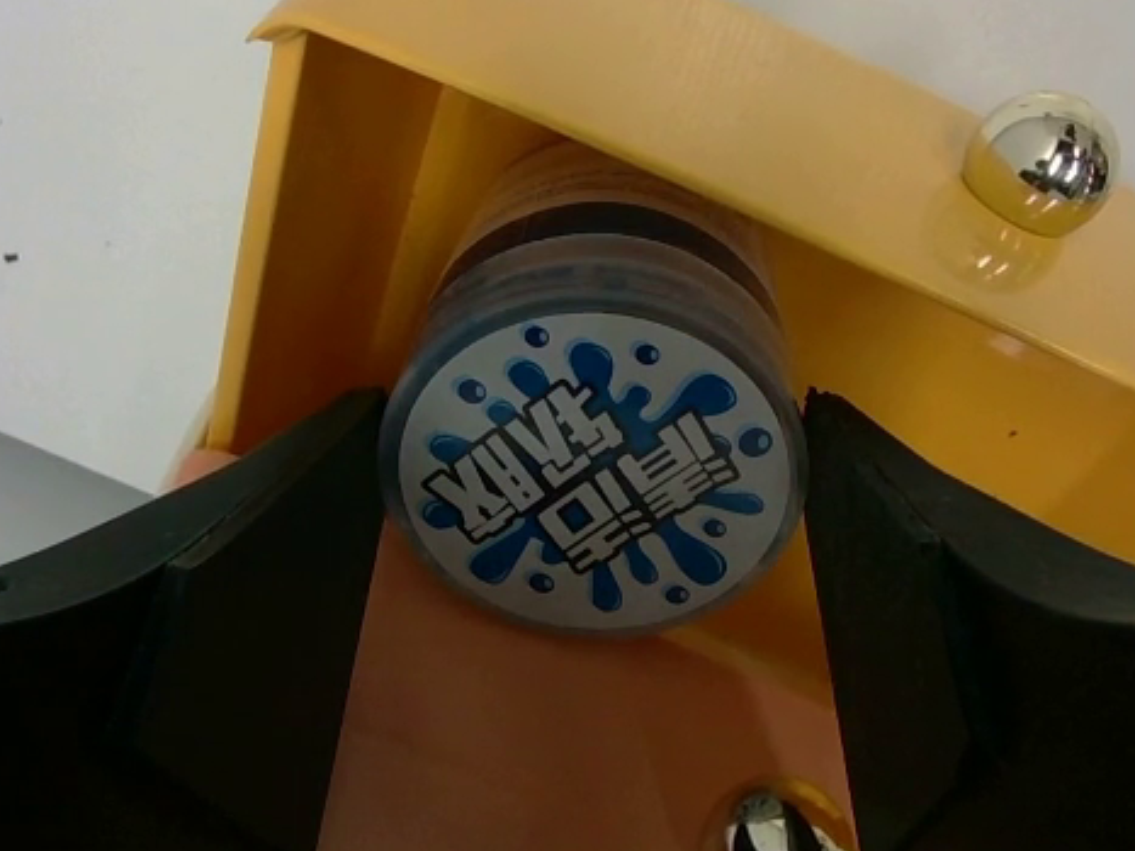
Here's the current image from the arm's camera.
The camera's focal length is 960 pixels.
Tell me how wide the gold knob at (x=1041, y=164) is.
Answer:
I'd put it at 2.2 centimeters.
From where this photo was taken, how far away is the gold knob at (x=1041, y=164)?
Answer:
About 14.4 centimeters.
